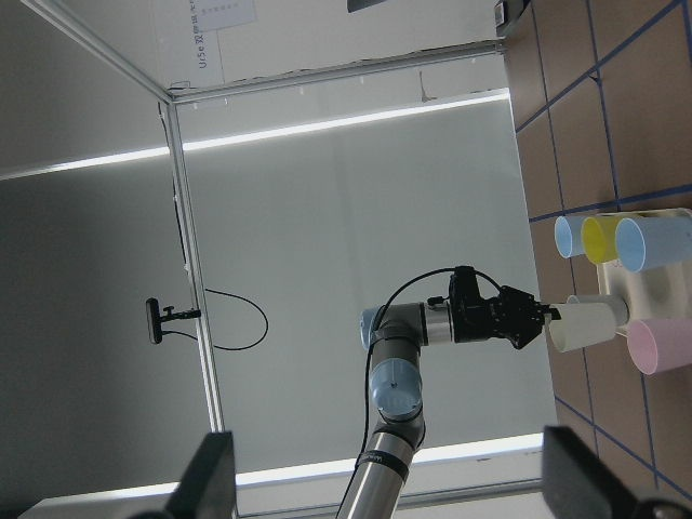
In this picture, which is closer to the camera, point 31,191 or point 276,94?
point 276,94

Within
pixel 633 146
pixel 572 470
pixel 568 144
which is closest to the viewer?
pixel 572 470

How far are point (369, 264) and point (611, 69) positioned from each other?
1499 mm

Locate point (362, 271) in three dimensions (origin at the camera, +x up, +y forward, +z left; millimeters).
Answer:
(-55, 2237, -64)

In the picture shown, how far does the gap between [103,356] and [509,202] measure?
210.6 centimetres

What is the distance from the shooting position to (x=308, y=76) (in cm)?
141.4

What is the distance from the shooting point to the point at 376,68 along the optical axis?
1409mm

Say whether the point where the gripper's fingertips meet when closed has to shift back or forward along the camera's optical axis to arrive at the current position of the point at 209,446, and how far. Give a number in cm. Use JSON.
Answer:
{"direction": "back", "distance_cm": 2.3}

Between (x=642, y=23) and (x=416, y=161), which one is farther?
(x=416, y=161)

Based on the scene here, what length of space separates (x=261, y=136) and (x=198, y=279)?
111.3 centimetres

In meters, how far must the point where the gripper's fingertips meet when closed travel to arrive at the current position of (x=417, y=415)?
0.657

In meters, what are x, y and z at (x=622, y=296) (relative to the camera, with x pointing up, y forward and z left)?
(-0.067, 0.904, -0.493)

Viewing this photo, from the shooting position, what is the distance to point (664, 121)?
0.707 metres

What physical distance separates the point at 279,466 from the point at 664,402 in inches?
63.56

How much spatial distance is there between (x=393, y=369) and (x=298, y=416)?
57.37 inches

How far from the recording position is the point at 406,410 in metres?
0.729

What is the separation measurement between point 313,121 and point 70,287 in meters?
1.466

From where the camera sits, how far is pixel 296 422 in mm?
2079

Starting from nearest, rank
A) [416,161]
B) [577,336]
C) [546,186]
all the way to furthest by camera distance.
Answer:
1. [577,336]
2. [546,186]
3. [416,161]

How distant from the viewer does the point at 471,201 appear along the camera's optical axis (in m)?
2.295

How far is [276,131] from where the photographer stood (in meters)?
2.340

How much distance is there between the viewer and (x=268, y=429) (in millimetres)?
2079

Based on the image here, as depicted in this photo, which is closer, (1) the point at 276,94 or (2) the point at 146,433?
(1) the point at 276,94

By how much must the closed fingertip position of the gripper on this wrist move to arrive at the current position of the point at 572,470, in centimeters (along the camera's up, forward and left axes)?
(0.5, -3.5, -4.4)

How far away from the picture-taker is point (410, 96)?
2312 millimetres

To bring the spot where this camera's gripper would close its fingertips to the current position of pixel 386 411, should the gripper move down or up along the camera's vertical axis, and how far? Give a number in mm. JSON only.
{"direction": "down", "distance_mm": 165}

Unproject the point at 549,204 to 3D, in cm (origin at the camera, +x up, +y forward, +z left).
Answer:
(12.8, 117.6, -47.1)
